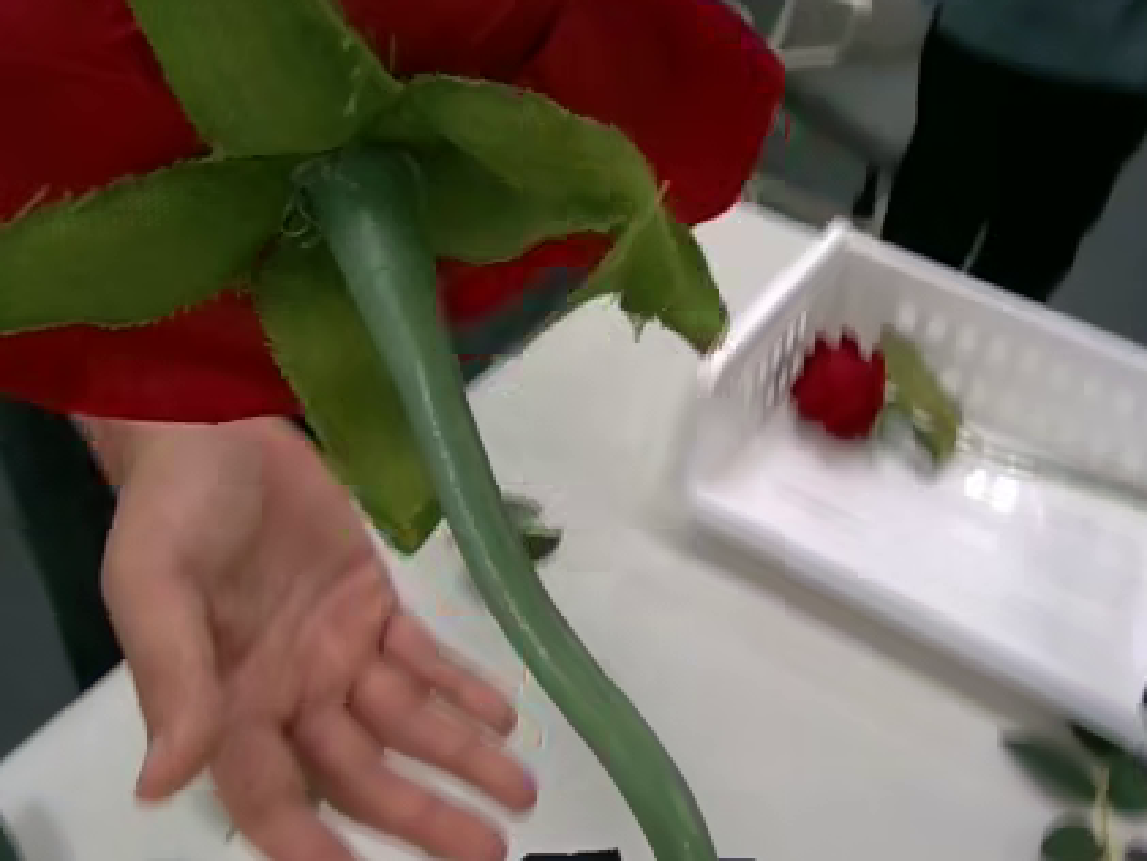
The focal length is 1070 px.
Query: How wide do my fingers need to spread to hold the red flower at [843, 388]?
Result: 6.4 cm.
